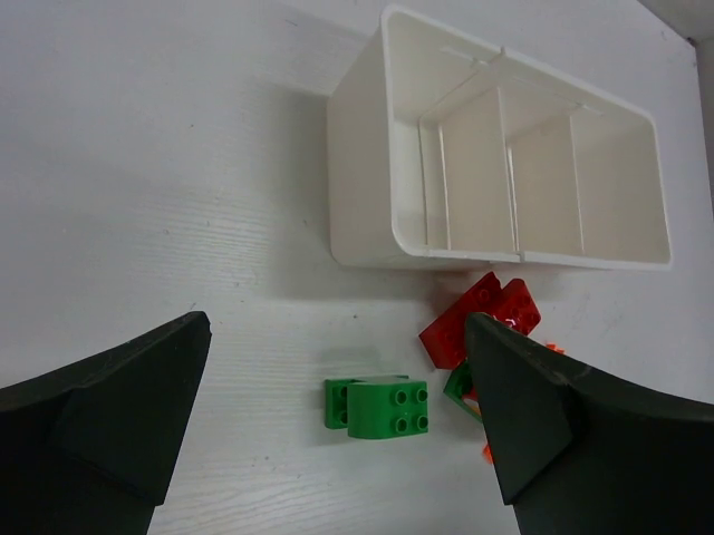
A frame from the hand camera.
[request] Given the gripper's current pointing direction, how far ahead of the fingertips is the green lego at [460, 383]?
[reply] 6.4 cm
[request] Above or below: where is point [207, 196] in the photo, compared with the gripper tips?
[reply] above
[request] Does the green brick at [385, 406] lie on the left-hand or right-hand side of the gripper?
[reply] right
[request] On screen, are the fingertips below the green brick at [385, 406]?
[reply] no
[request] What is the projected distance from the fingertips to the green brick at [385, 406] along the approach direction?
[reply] 1.9 cm
